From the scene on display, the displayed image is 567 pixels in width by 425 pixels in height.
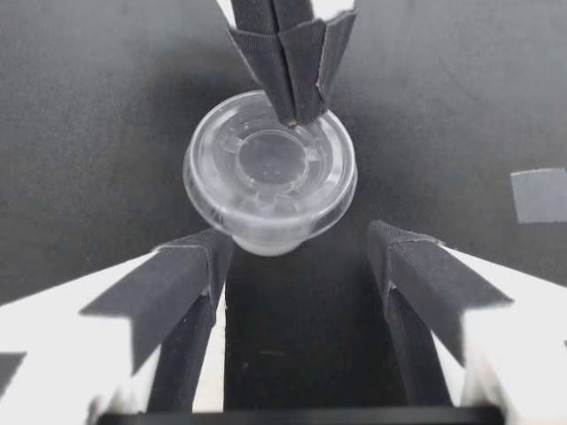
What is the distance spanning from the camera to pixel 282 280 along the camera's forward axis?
170 millimetres

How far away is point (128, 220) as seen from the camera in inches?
6.91

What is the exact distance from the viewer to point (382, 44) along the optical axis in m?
0.196

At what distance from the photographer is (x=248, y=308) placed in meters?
0.167

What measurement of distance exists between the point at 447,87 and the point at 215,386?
12.1 centimetres

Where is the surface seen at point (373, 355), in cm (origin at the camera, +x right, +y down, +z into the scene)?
(2.1, 4.2, 16.2)

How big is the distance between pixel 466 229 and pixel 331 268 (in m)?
0.044

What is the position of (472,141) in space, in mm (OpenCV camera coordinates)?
(56, -22, 184)

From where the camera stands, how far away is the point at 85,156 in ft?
0.599

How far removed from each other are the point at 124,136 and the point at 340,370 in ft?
0.331

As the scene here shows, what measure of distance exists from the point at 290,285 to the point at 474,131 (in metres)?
0.079

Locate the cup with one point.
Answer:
(270,177)

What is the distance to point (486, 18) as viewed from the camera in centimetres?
19.9

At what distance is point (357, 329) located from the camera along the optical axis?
0.165 metres

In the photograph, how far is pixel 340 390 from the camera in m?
0.159
